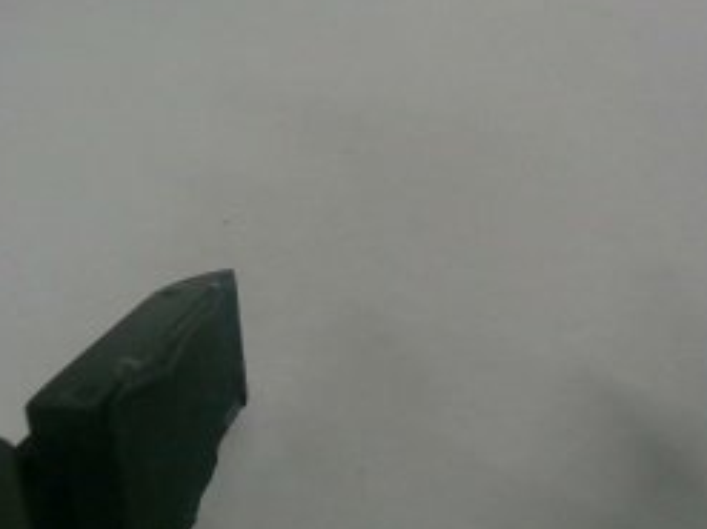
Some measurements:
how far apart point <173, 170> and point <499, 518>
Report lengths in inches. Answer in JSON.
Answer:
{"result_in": 4.1}
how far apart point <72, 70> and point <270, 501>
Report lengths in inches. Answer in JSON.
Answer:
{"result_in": 4.6}
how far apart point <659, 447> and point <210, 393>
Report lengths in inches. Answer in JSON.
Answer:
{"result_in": 3.4}
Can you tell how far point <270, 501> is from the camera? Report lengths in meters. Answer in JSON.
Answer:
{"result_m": 0.115}
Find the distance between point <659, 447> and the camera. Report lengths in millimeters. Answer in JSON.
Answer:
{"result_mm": 116}
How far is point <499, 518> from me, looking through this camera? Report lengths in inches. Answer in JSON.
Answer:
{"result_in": 4.4}
